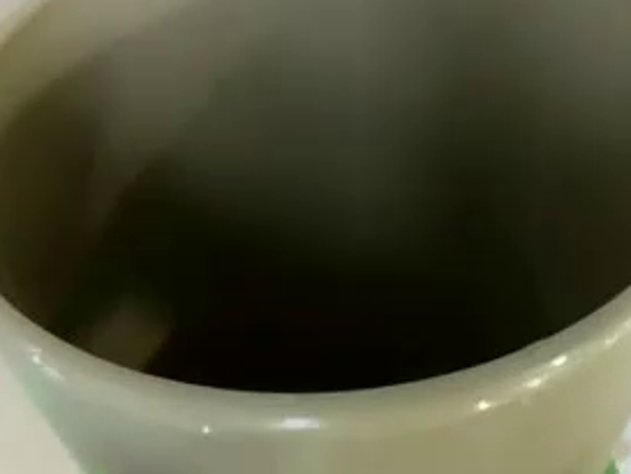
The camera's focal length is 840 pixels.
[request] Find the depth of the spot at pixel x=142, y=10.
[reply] 0.113 meters
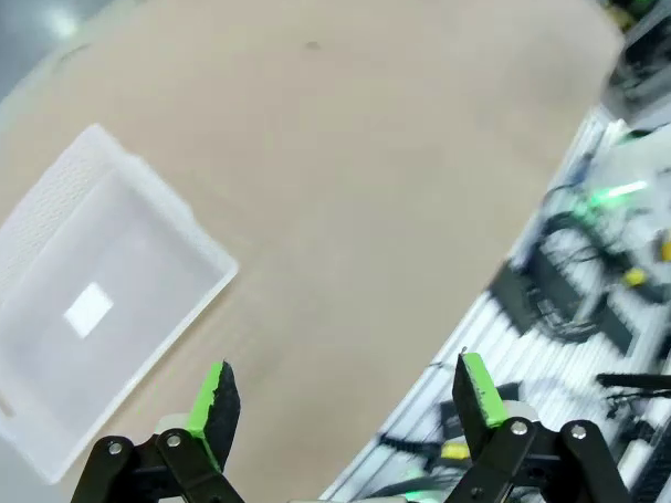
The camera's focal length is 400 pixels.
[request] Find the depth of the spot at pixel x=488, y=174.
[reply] 0.476 meters
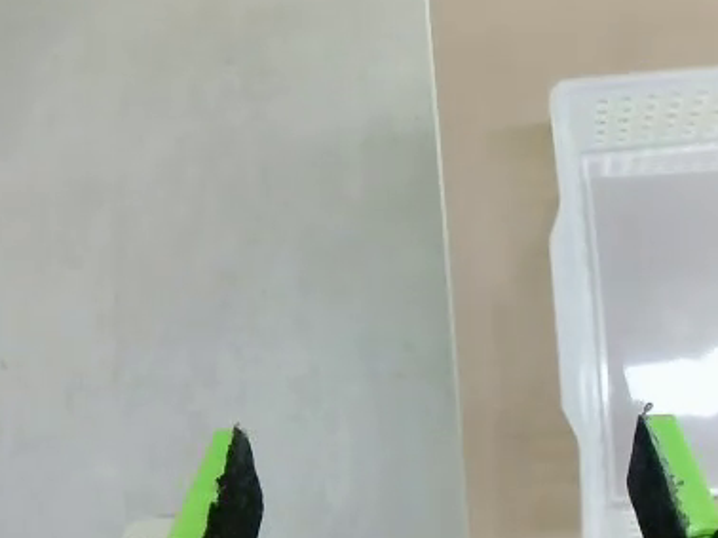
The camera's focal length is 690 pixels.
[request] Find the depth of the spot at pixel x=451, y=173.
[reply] 0.376 meters
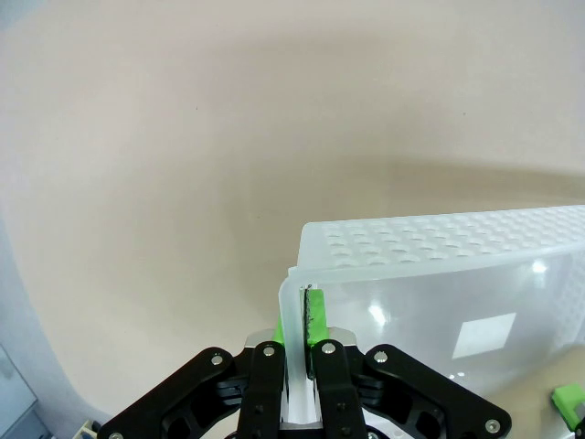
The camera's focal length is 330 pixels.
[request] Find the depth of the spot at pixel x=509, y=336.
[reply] 0.220 meters
